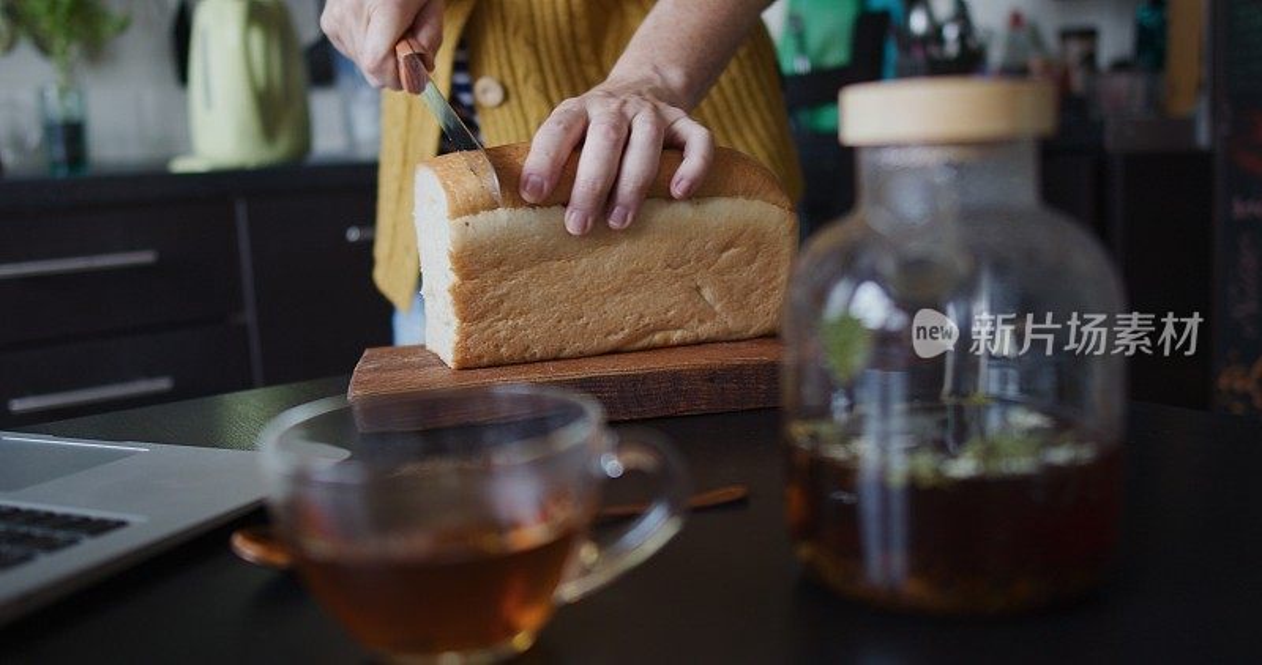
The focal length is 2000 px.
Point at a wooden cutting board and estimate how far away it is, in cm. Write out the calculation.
Location: (593, 375)
Endpoints: (350, 378), (776, 378)
Size in the image = 776 - 350 = 426 px
Physical size ≈ 23.9 cm
Distance = focal length · physical size / size in the image = 2000 · 23.9 / 426 = 112.2 cm
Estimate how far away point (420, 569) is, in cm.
74.3
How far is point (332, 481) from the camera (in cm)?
74.4
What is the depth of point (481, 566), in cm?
74.7
